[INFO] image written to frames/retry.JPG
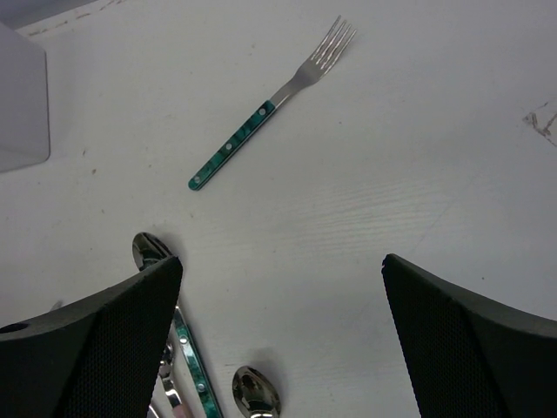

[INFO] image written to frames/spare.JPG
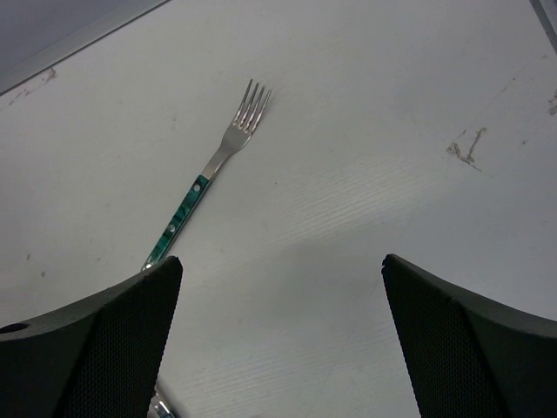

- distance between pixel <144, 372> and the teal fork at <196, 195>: 0.23 m
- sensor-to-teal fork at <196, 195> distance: 0.32 m
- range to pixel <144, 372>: 0.11 m
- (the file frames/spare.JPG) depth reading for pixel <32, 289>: 0.37 m
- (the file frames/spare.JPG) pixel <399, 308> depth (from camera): 0.13 m
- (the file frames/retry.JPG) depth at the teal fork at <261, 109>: 0.33 m
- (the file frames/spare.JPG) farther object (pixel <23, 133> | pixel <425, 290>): Pixel <23, 133>
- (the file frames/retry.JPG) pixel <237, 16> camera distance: 0.36 m
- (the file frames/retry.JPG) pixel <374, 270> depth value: 0.30 m
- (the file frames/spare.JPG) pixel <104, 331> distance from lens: 0.09 m
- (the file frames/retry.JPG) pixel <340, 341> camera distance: 0.30 m
